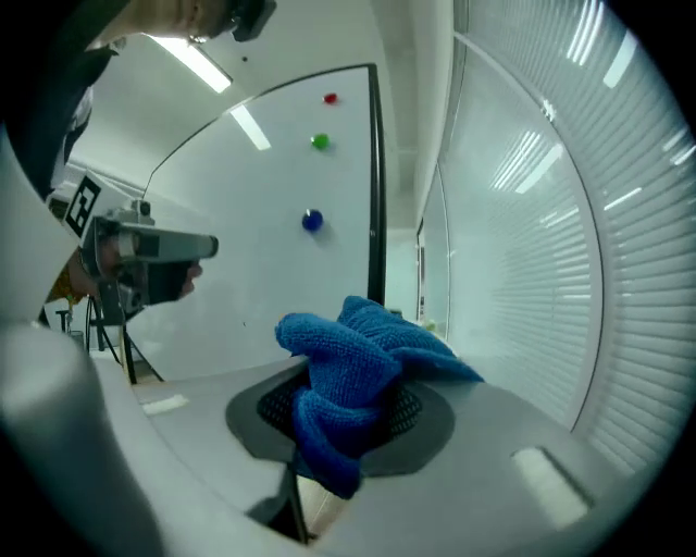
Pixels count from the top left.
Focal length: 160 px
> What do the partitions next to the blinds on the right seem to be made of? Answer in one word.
Glass
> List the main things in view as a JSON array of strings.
["cloth", "whiteboard", "round magnets", "window blinds", "ceiling lights", "handheld device", "black and white square marker", "person"]
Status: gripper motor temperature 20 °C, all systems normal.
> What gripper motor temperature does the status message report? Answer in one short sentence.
The gripper motor temperature is 20 °C.
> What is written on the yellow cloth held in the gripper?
The cloth is blue, with no visible writing.
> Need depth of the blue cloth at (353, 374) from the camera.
From the lens, the blue cloth at (353, 374) is about 6.9 cm away.
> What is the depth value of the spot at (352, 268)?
The range from the camera to the spot at (352, 268) is 20.1 cm.
